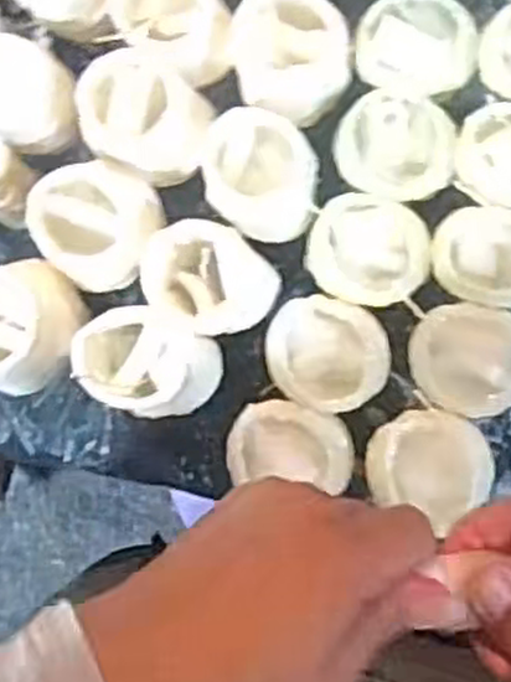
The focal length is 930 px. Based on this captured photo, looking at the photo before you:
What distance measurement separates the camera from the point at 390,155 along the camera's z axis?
1.951 ft

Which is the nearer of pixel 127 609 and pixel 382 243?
pixel 127 609

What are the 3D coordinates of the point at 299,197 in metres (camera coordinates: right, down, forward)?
(0.028, -0.092, 0.592)

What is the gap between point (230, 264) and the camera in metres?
0.599

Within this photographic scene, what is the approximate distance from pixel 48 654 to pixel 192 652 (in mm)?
51

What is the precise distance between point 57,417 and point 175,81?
0.252 meters

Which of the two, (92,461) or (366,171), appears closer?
(366,171)

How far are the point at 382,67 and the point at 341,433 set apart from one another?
23.6cm

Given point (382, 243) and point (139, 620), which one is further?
point (382, 243)

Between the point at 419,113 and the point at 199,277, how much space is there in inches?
6.98

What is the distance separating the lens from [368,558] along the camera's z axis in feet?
1.102

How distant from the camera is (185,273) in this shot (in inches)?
23.01

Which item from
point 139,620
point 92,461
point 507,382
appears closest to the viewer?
point 139,620

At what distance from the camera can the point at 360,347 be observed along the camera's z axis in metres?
0.584

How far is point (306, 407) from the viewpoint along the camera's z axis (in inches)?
22.93

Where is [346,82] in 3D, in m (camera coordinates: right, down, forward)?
(0.060, -0.170, 0.596)

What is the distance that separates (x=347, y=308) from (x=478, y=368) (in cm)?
8.9

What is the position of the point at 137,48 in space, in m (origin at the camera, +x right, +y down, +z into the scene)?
(-0.075, -0.184, 0.577)

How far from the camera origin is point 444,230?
0.583 metres

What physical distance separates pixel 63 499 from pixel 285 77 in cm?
91.7

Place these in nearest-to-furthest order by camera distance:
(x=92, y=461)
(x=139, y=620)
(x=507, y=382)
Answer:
(x=139, y=620) → (x=507, y=382) → (x=92, y=461)

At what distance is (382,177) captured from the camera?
599 millimetres

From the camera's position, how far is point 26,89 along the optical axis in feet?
1.902
